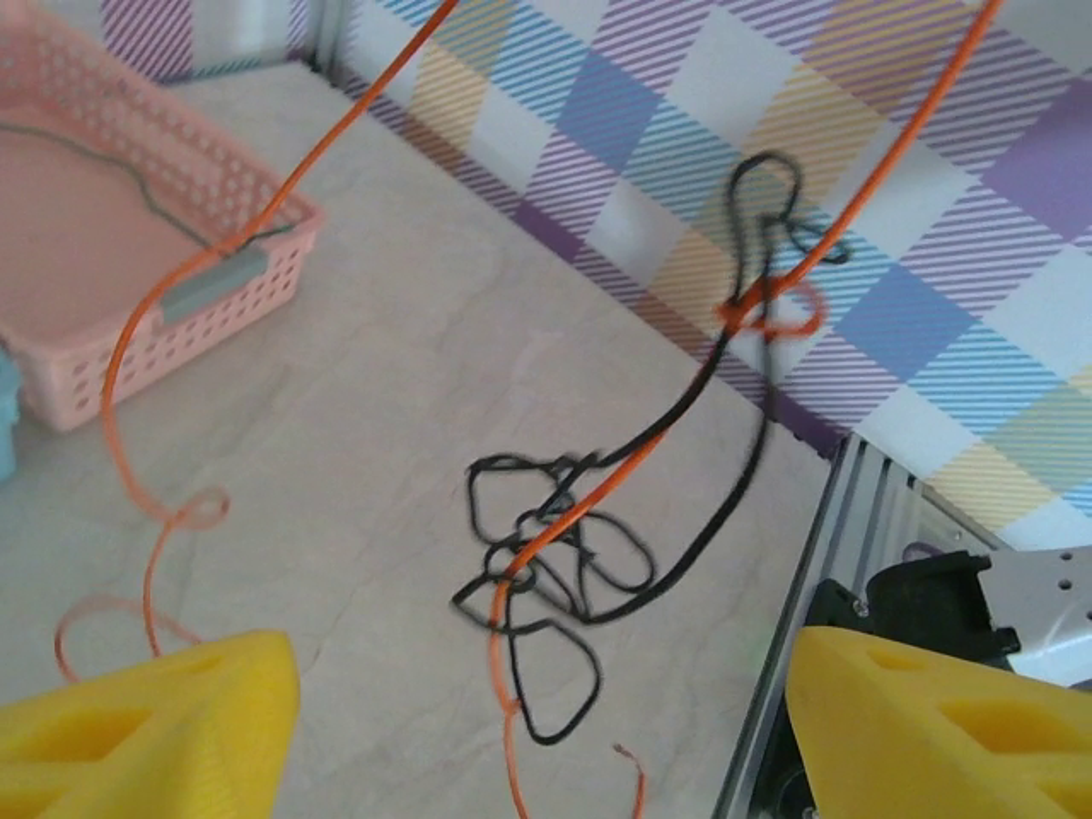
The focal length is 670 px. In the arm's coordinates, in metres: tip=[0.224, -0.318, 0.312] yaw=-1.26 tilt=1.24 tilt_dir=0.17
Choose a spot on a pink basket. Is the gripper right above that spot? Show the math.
Pink basket: pixel (96, 369)
Going straight down, the gripper lands: below the image
Gap right in the image ≈ -0.163 m
Gap up in the image ≈ 0.228 m
Image right, in the arm's axes = (cos(yaw), sin(yaw)) = (cos(-1.26), sin(-1.26)) = (0.306, -0.952)
Image up, in the arm's axes = (-sin(yaw), cos(yaw)) = (0.952, 0.306)
Move = gap right * image right + gap up * image up = -0.163 * (0.306, -0.952) + 0.228 * (0.952, 0.306) = (0.167, 0.225) m
New position = tip + move = (0.224, -0.318) + (0.167, 0.225) = (0.391, -0.093) m
Distance to move = sqrt(0.167^2 + 0.225^2) = 0.280 m
Lined up (within 0.02 m)? 0.280 >= 0.02, so no
